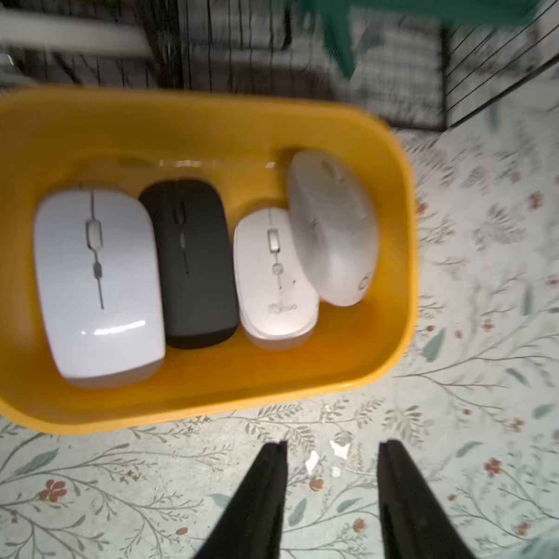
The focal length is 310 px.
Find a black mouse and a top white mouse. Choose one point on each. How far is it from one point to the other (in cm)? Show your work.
Black mouse: pixel (183, 204), depth ≈ 20.8 cm
Top white mouse: pixel (92, 231), depth ≈ 17.3 cm
Offset in the image plane ≈ 4.0 cm
Depth offset = 20.8 - 17.3 = 3.5 cm
Straight-line distance = √(offset in the image plane² + depth offset²) = √(4.0² + 3.5²) = 5.3 cm
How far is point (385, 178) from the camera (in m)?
0.208
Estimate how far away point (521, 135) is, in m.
0.287
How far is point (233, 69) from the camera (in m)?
0.225
